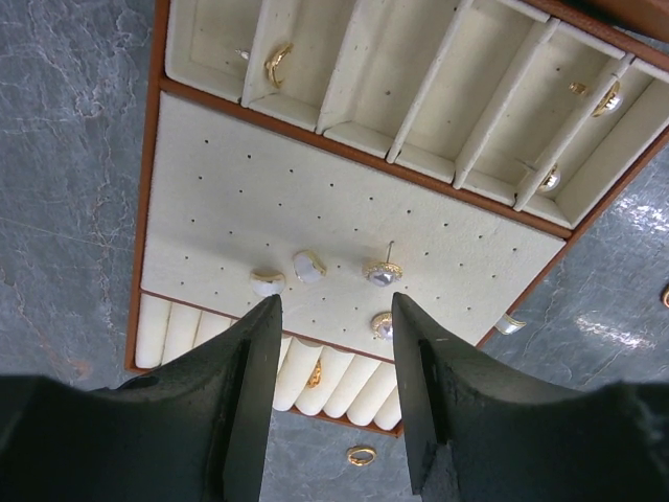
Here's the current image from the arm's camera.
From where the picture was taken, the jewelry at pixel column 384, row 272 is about 0.160 metres away.
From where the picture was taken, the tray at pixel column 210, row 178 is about 0.142 metres away.
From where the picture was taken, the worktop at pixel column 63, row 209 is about 0.180 metres away.
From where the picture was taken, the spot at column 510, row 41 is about 0.128 metres away.
